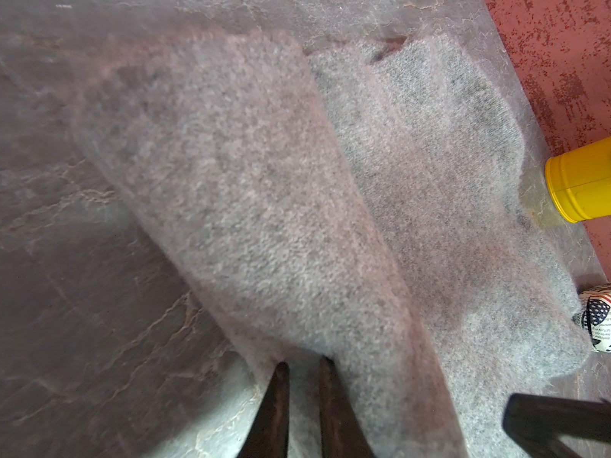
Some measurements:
pixel (x=557, y=437) observed depth - 8.8 centimetres.
closer to camera (pixel (x=370, y=160) vs pixel (x=199, y=414)) - Pixel (x=199, y=414).
pixel (x=466, y=275) camera range - 18.1 centimetres.
which farther pixel (x=516, y=257) vs pixel (x=74, y=345) - Pixel (x=516, y=257).
